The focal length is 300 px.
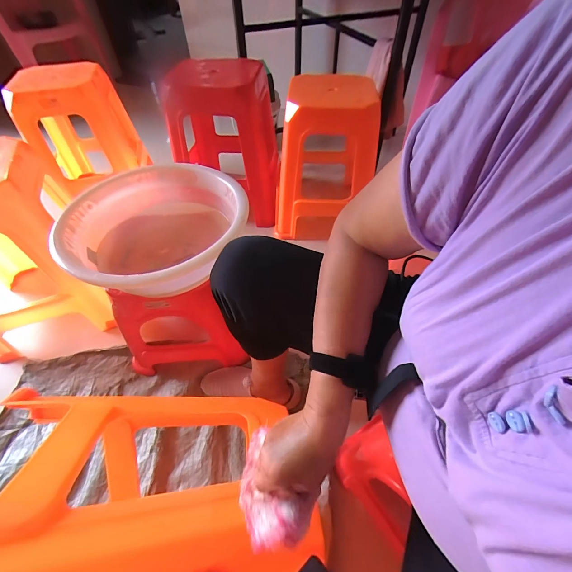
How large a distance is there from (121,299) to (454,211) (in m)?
0.671

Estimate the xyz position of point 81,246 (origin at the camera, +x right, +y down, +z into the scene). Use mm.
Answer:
(-431, -85, 643)

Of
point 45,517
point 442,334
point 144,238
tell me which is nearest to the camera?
point 442,334

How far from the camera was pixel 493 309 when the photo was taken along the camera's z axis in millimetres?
199

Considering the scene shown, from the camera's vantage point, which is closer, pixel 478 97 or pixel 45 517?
pixel 478 97

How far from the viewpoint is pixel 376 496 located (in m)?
0.610

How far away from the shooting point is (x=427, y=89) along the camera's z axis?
131.2cm

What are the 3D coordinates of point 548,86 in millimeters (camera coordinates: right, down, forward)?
(136, -104, 154)

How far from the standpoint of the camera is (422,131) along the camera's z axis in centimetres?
23.6

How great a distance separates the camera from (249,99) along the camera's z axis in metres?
0.999

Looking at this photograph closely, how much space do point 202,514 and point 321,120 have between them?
3.030 feet

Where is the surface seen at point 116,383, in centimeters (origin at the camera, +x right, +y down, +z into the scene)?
(-46.3, 26.6, 83.8)

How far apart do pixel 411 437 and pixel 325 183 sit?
1.342 metres

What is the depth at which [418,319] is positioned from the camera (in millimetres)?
258

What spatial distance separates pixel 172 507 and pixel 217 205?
24.01 inches

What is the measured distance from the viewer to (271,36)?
1257 mm

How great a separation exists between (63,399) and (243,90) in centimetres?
93.9

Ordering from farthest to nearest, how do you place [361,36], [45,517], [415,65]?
[415,65], [361,36], [45,517]

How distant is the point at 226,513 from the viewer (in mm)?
355

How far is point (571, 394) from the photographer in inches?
5.74

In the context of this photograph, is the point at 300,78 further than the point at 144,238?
Yes

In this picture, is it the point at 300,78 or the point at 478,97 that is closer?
the point at 478,97

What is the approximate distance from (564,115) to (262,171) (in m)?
1.169
